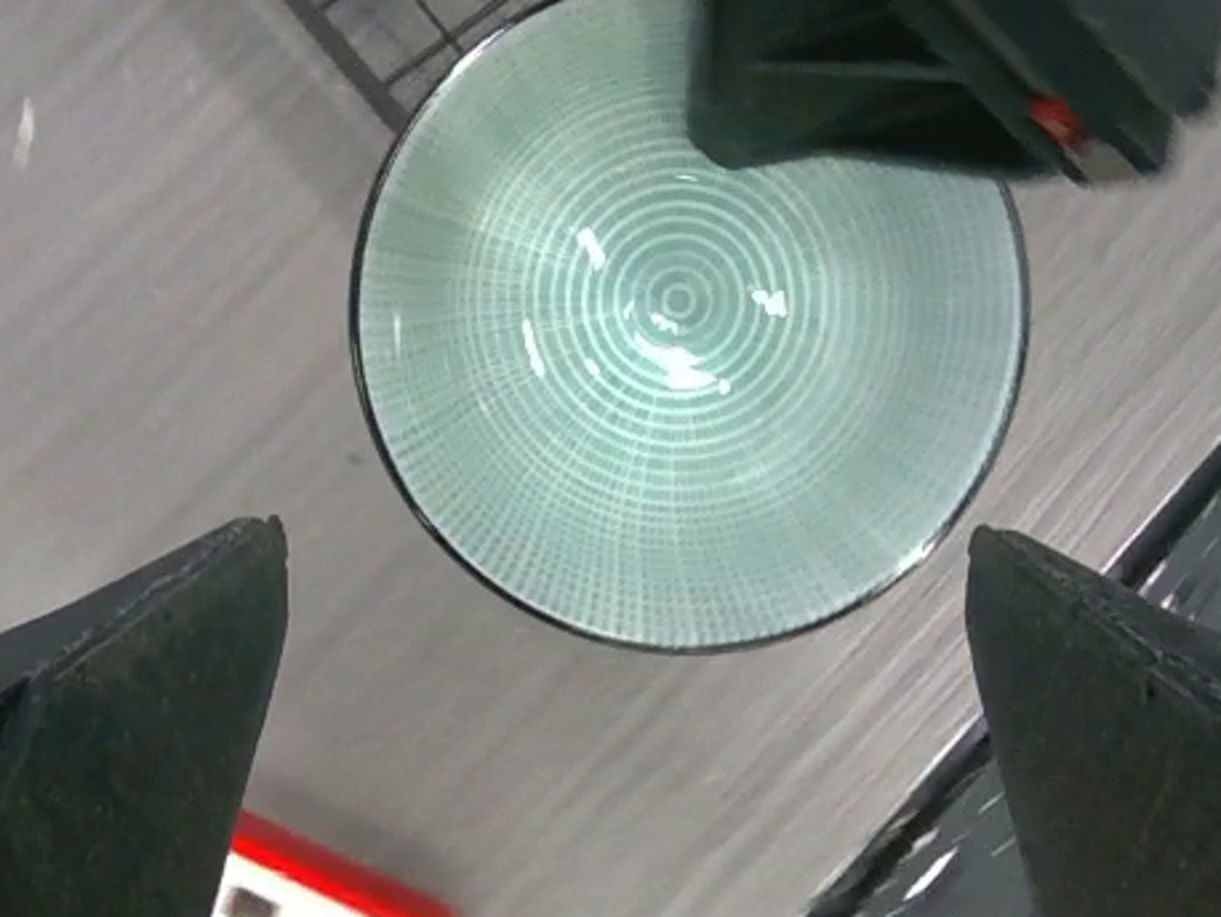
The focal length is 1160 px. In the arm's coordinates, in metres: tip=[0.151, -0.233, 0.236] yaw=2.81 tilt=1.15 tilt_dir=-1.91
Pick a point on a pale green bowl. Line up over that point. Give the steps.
Pale green bowl: pixel (686, 353)
Where the gripper would land: (623, 595)
Offset right in the picture ~ 0.012 m
Offset up in the picture ~ 0.049 m
Picture right, in the arm's axes = (cos(yaw), sin(yaw)) = (cos(2.81), sin(2.81)) = (-0.946, 0.326)
Picture up, in the arm's axes = (-sin(yaw), cos(yaw)) = (-0.326, -0.946)
Move = offset right * picture right + offset up * picture up = 0.012 * (-0.946, 0.326) + 0.049 * (-0.326, -0.946) = (-0.027, -0.042) m
Target = tip + move = (0.151, -0.233) + (-0.027, -0.042) = (0.124, -0.275) m
Distance to move = sqrt((-0.027)**2 + (-0.042)**2) = 0.050 m
Already lined up (within 0.02 m)? 0.050 >= 0.02, so no
